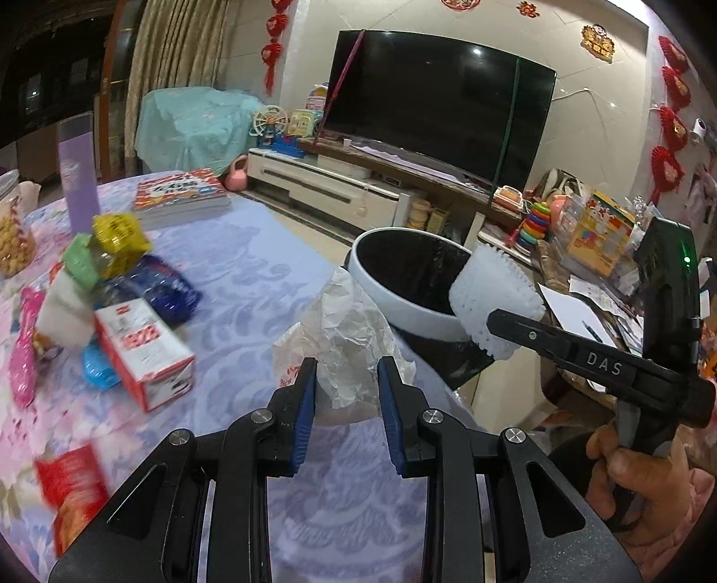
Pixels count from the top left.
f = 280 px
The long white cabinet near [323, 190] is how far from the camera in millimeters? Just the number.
1463
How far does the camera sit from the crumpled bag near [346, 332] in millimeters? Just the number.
111
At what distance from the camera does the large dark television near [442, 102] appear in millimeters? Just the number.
1086
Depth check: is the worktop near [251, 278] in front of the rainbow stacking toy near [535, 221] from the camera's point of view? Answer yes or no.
yes
